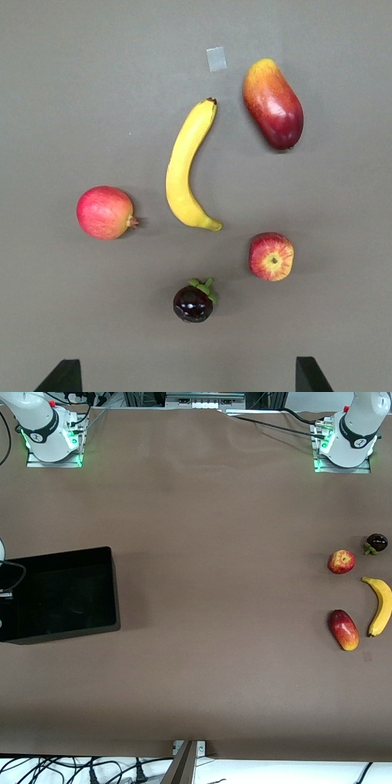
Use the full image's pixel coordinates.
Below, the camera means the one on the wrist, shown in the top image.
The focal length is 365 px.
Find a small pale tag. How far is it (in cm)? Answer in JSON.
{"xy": [217, 58], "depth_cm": 50.5}
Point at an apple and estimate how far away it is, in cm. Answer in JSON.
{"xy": [271, 256], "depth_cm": 51.0}
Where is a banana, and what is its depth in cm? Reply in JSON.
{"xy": [186, 169], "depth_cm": 51.2}
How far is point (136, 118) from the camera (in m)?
0.527
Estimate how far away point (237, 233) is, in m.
0.567
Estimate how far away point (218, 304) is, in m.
0.596
